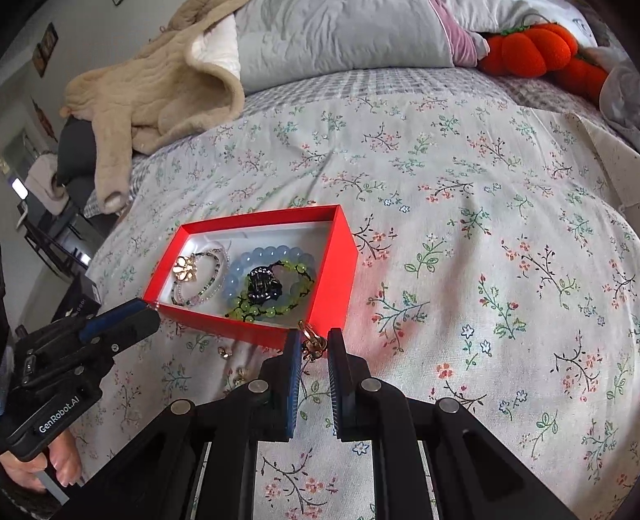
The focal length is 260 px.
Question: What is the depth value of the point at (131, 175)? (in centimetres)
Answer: Looks like 69.0 centimetres.

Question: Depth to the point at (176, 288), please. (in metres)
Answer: About 0.219 metres from the camera.

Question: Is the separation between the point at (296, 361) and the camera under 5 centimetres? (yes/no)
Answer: no

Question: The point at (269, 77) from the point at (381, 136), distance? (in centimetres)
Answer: It's about 48.3 centimetres.

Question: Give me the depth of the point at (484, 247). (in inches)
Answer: The depth is 6.8 inches.

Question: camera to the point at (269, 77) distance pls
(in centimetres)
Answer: 58.2 centimetres.

